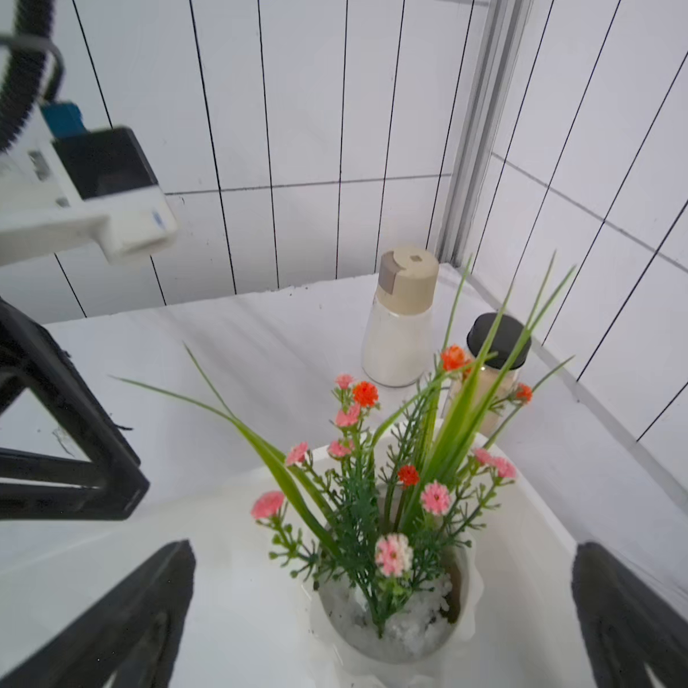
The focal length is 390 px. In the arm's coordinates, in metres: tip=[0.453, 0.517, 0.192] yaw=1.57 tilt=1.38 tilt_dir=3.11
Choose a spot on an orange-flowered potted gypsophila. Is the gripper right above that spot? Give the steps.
Orange-flowered potted gypsophila: pixel (391, 505)
Spot straight below the gripper: (350, 676)
Gap right in the image ≈ 0.011 m
Gap up in the image ≈ 0.044 m
Image right, in the arm's axes = (cos(yaw), sin(yaw)) = (cos(1.57), sin(1.57)) = (0.001, 1.000)
Image up, in the arm's axes = (-sin(yaw), cos(yaw)) = (-1.000, 0.001)
Move = gap right × image right + gap up × image up = 0.011 × (0.001, 1.000) + 0.044 × (-1.000, 0.001) = (-0.044, 0.011) m
New position = tip + move = (0.453, 0.517) + (-0.044, 0.011) = (0.409, 0.528) m
Length of the move = √((-0.044)² + 0.011²) = 0.045 m
Lined up (within 0.02 m)? 0.045 ≥ 0.02, so no
